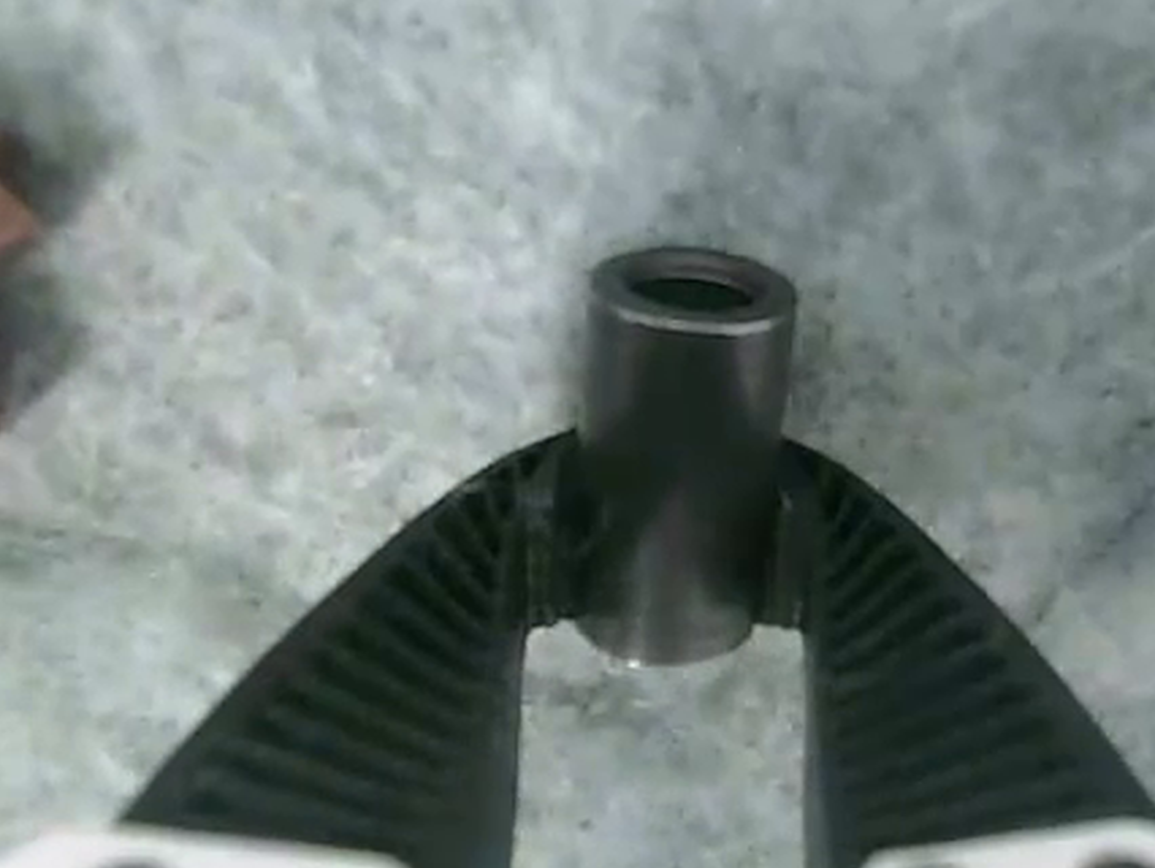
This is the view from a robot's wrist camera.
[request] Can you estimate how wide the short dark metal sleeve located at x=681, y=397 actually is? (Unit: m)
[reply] Just about 0.017 meters.
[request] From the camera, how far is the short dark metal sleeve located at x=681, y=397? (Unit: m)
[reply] Close to 0.101 meters.
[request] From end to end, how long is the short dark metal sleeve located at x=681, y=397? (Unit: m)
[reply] 0.037 meters end to end.
